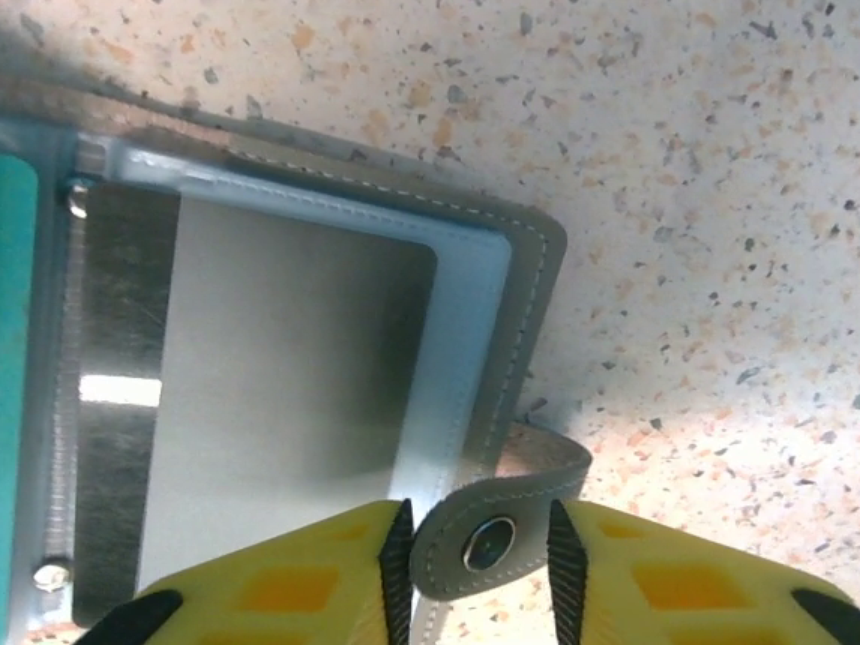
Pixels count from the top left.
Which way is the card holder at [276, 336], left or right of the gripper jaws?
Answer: I'm going with left.
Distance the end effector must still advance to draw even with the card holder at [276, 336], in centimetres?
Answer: The card holder at [276, 336]: 1.8 centimetres.
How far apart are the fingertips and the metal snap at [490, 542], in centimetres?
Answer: 0.2 centimetres.
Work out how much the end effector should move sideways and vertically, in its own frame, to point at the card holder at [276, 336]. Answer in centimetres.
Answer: Go 3.4 centimetres to the left and 2.5 centimetres up.
